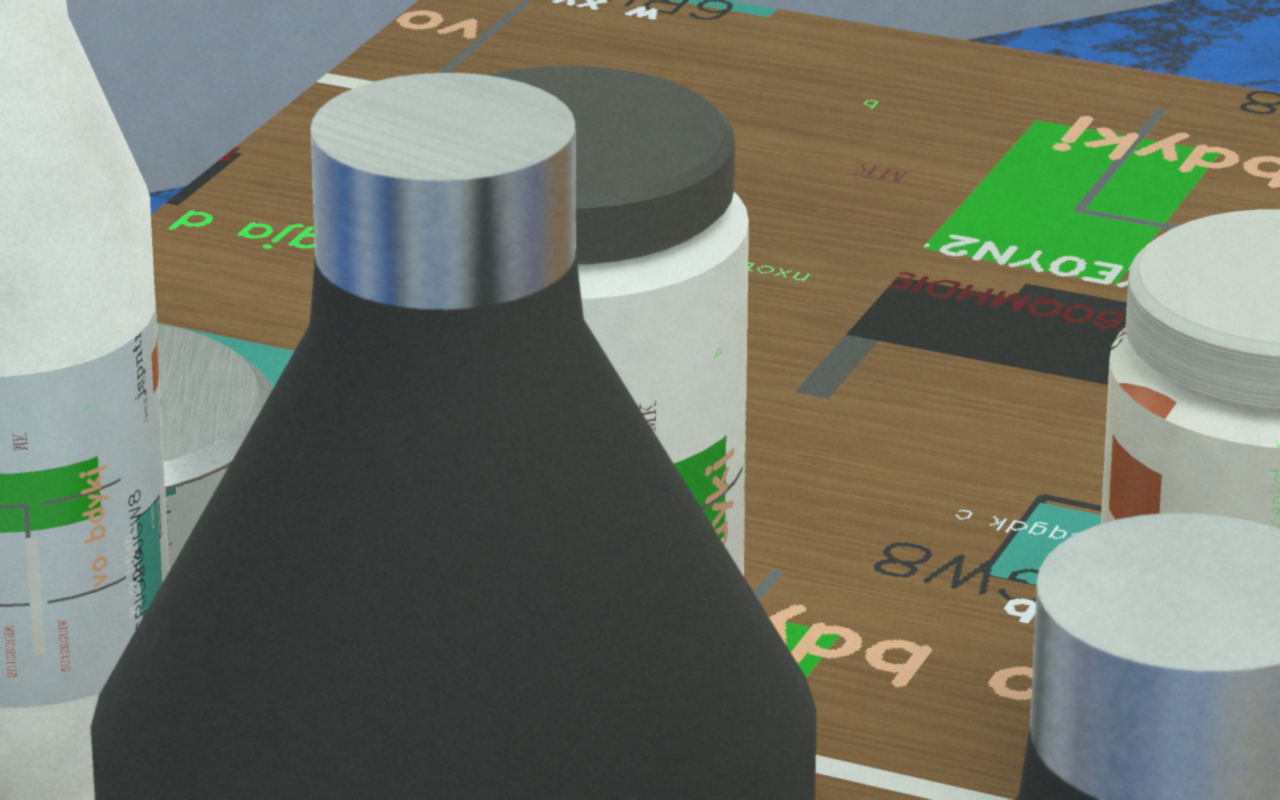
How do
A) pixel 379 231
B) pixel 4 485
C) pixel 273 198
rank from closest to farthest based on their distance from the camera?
pixel 379 231, pixel 4 485, pixel 273 198

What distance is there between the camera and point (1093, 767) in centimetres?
43.5

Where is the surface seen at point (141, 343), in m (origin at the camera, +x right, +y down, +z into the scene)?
(-0.099, -0.011, 0.926)

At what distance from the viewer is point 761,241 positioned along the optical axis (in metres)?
1.230

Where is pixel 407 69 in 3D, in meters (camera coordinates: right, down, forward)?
(-0.066, -0.094, 1.331)

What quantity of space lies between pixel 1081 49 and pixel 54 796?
2684mm

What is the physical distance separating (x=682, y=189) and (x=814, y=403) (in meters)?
0.248

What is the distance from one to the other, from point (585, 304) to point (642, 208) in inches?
0.86

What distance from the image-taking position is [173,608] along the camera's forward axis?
549mm

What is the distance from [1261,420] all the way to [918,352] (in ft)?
0.940

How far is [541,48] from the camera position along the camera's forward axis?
134.5cm

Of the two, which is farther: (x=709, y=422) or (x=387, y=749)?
(x=709, y=422)

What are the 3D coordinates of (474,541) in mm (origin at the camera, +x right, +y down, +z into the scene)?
(-19, 16, 527)

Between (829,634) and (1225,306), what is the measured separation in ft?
0.591

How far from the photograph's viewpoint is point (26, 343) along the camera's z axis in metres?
0.905

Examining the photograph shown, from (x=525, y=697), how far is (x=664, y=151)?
1.306 ft

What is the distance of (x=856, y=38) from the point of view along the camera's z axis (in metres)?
1.352

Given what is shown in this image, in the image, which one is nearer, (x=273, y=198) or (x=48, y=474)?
(x=48, y=474)

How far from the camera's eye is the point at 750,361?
1168mm

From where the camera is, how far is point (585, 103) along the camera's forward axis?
93.7 centimetres

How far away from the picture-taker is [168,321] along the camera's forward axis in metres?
1.187

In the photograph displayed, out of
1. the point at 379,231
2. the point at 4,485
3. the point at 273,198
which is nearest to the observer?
the point at 379,231
